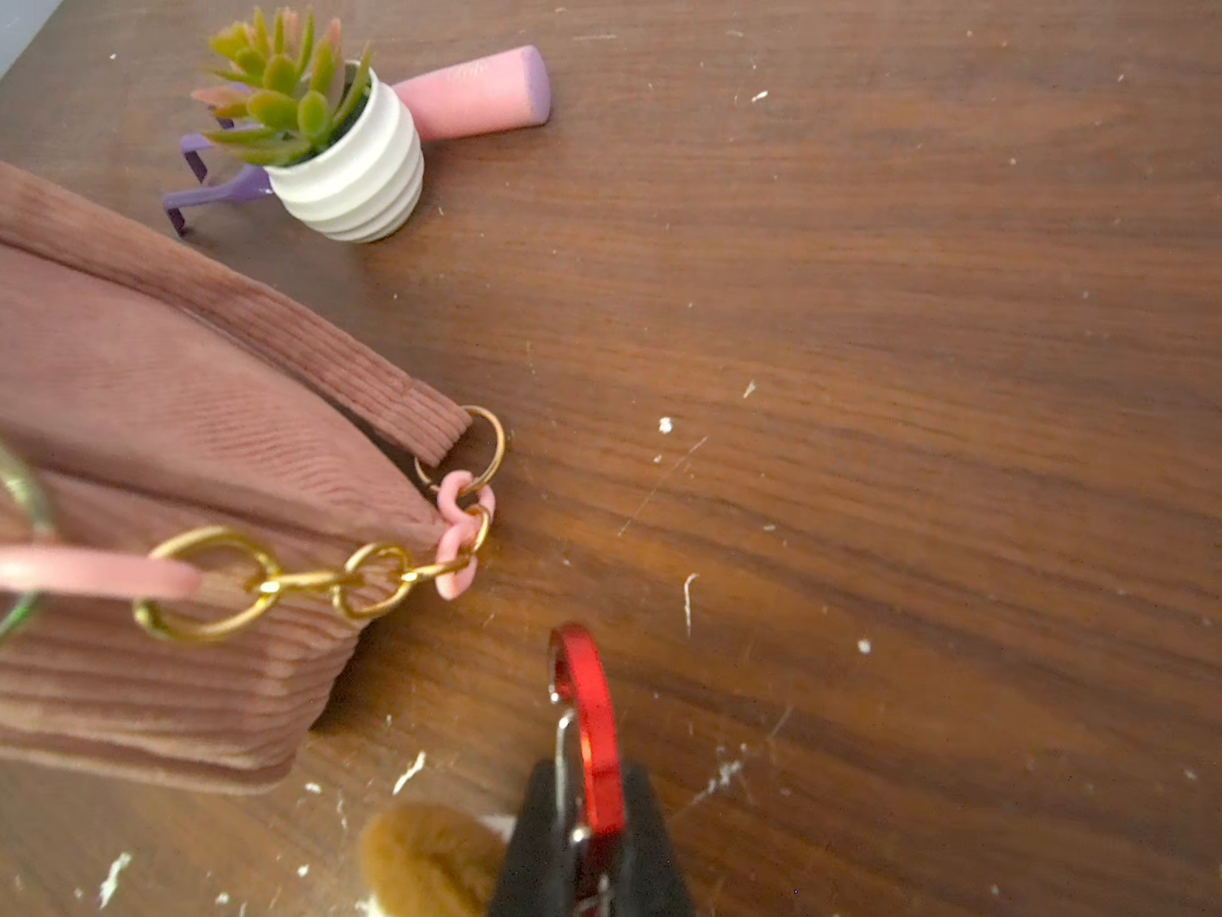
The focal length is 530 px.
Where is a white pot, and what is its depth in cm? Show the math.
Position in the image: (352, 191)
Edges: (305, 223), (413, 123)
Size in pixels = √((413 − 305)² + (223 − 123)²) = 147 px
Actual size ≈ 6.0 cm
Depth = focal length × actual size / size in pixels = 530 × 6.0 / 147 = 21.6 cm
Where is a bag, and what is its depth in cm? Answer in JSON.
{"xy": [194, 430], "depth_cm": 12.1}
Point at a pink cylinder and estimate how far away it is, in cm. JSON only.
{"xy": [482, 96], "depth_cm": 23.3}
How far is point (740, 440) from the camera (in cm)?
16.1
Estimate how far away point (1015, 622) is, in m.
0.123
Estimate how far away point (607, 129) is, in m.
0.236
